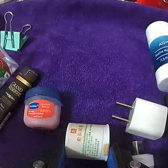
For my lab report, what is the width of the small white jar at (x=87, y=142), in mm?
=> approximately 31 mm
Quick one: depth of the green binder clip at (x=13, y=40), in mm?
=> approximately 170 mm
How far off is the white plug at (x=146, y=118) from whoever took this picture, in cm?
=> approximately 10.6 cm
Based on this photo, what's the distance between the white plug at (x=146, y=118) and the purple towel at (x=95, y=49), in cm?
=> approximately 10.1 cm
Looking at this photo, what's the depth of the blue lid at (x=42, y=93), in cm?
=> approximately 12.8 cm
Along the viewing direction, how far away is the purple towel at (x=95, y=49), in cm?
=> approximately 16.6 cm
